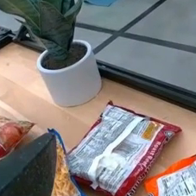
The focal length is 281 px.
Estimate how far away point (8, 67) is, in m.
0.635
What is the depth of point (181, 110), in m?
0.408
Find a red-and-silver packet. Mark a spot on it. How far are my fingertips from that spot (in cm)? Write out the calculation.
Where the fingertips would meet: pixel (135, 146), depth ~ 10.9 cm
Red-and-silver packet: pixel (118, 152), depth ~ 33.7 cm
Forward = object depth - fingertip depth = 33.7 - 10.9 = 22.8 cm
Right of the fingertips ~ 0.3 cm
Down from the fingertips ~ 4.5 cm
Distance = sqrt(forward**2 + right**2 + down**2) = sqrt(22.8**2 + 0.3**2 + 4.5**2) = 23.2 cm
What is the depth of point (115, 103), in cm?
46.0
